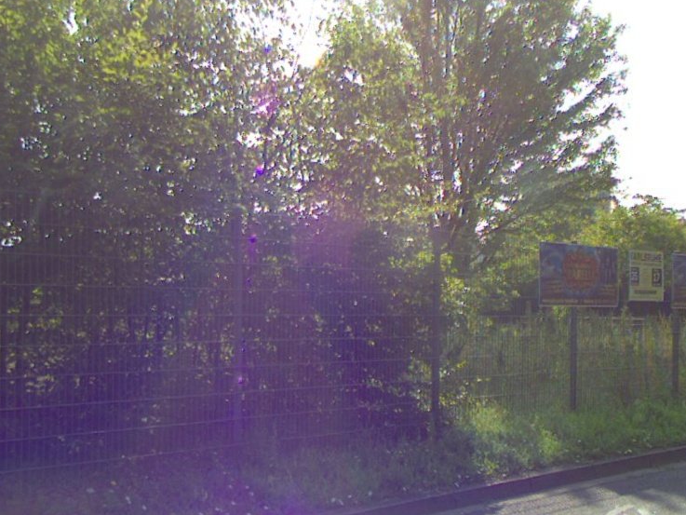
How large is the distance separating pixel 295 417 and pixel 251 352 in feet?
2.49

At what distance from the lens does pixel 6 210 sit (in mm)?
6446

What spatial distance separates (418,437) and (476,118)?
12.8 meters

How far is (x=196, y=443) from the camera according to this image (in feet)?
26.9

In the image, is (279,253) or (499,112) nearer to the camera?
(279,253)

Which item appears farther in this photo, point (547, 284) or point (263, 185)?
point (547, 284)

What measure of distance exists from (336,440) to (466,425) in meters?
1.21

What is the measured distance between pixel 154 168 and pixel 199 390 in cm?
217

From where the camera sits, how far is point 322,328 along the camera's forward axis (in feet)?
29.9

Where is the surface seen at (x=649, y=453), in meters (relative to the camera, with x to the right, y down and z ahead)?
(2.87, 1.79, 9.04)

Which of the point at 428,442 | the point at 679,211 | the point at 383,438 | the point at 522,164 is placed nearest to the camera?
the point at 428,442

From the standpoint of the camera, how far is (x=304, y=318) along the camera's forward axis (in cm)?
876

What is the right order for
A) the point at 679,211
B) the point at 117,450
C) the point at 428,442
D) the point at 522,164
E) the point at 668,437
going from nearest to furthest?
the point at 117,450
the point at 428,442
the point at 668,437
the point at 522,164
the point at 679,211

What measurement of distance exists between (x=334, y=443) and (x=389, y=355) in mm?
998

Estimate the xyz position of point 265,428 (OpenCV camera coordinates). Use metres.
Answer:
(-0.64, 1.36, 7.55)

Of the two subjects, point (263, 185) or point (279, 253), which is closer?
point (263, 185)

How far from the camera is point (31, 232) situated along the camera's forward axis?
24.7ft

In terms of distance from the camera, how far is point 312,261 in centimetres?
969

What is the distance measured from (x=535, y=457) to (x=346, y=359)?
2.06m

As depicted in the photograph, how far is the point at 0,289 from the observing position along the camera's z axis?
6.68 m

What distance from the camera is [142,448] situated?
8.18 m

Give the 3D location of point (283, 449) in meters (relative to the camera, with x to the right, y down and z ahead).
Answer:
(-0.52, 1.58, 7.85)

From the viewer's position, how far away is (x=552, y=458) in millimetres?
8192
